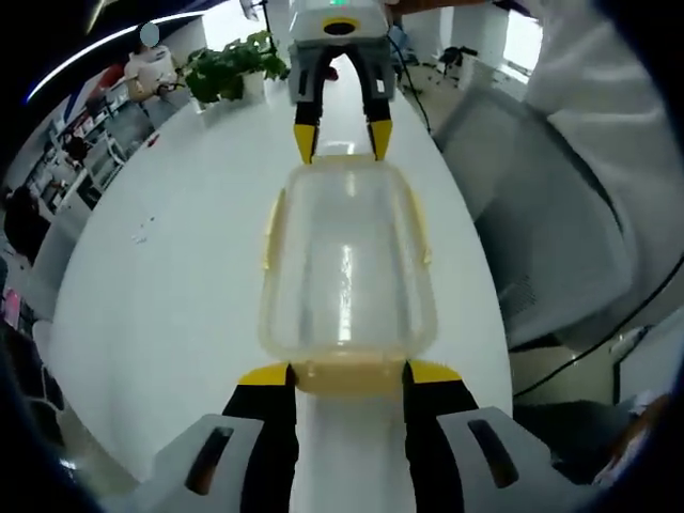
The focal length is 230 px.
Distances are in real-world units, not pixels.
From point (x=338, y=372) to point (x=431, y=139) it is 47.3 cm.
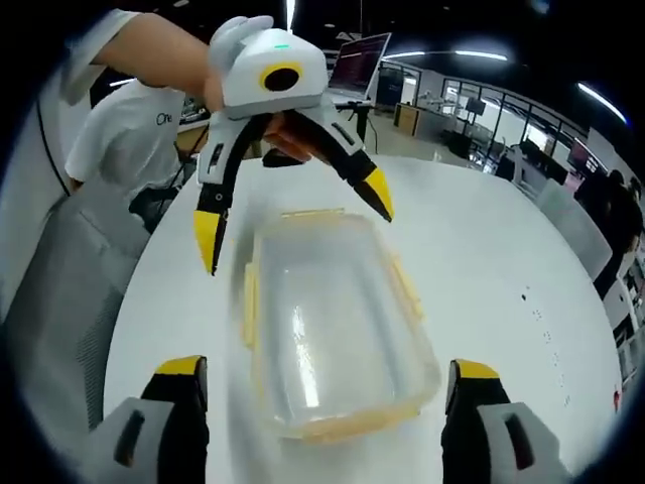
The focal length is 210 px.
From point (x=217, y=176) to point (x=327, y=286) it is 15.8 cm.
